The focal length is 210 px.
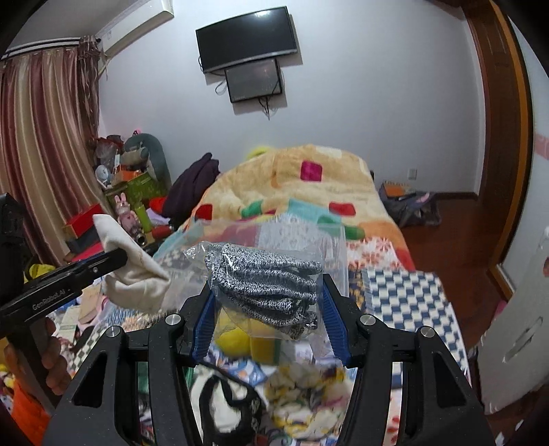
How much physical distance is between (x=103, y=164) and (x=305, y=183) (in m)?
2.017

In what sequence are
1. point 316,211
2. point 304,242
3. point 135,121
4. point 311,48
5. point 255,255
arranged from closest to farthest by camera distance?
1. point 255,255
2. point 304,242
3. point 316,211
4. point 311,48
5. point 135,121

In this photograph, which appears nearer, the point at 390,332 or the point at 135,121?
the point at 390,332

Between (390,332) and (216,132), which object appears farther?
(216,132)

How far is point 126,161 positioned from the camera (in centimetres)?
157.2

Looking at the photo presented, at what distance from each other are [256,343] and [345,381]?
9.8cm

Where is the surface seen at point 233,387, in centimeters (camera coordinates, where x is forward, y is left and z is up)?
(16.4, 3.5, -15.7)

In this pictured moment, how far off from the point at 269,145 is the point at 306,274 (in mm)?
1631

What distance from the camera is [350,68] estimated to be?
3.763 feet

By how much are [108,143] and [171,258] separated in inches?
77.76

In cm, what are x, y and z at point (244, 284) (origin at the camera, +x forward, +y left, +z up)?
(10.1, 1.2, -2.8)

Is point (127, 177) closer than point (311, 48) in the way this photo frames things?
No

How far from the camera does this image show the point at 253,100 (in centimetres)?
140.8

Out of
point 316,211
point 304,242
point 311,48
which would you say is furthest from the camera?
point 311,48

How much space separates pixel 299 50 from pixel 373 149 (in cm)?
95.8

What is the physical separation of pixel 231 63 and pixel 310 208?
1352mm

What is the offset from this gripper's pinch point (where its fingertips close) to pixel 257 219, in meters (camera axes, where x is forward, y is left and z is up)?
(0.401, 0.028, 0.057)

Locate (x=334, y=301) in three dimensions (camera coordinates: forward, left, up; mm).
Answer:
(89, -30, -33)

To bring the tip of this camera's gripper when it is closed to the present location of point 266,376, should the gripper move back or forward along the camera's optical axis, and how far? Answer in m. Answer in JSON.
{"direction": "forward", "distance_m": 0.057}

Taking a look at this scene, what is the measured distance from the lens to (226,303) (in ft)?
0.335

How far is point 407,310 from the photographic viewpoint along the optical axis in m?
0.229

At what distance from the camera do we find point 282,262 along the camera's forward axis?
106mm

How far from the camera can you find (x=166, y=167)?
176.3 centimetres

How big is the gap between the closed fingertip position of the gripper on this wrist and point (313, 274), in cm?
3.4

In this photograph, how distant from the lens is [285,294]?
100mm

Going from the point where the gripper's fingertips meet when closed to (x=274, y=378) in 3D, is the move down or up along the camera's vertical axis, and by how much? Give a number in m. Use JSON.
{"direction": "down", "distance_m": 0.111}

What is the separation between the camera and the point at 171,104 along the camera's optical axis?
147.6cm
